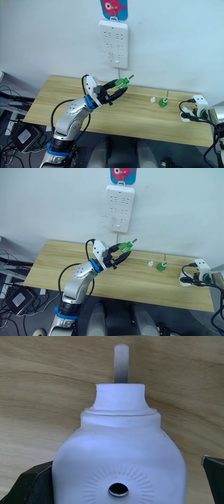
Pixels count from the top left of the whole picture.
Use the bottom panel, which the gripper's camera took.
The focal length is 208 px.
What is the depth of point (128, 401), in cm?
8.1
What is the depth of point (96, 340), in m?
0.105
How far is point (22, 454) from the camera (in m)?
0.126
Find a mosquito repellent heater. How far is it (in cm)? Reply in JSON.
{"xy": [119, 491], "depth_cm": 8.6}
